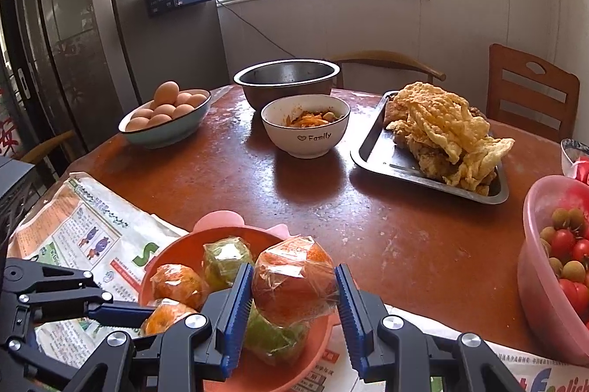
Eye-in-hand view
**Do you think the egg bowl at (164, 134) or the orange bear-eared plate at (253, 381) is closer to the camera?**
Closer: the orange bear-eared plate

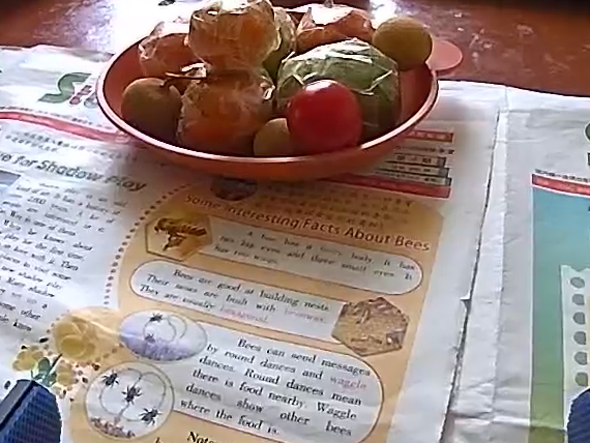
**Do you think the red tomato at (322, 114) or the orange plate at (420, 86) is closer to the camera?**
Closer: the red tomato

